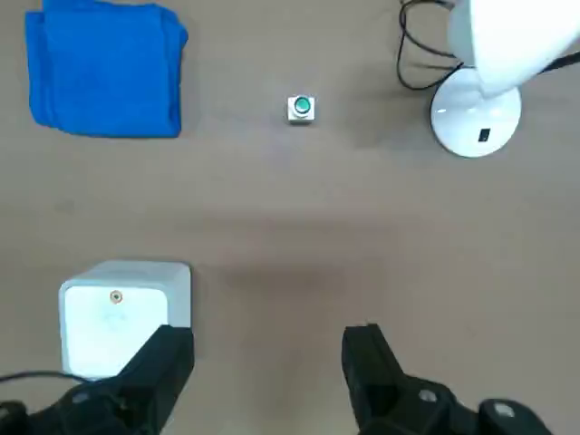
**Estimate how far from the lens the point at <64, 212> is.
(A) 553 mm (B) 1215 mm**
(A)

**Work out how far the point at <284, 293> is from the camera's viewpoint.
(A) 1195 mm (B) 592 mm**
(B)

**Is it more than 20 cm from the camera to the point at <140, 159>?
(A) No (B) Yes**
(B)

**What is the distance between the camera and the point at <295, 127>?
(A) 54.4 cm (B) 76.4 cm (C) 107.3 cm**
(A)

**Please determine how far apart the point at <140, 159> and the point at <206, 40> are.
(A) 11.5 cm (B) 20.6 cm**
(B)

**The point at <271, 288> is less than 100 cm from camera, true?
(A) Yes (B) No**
(A)

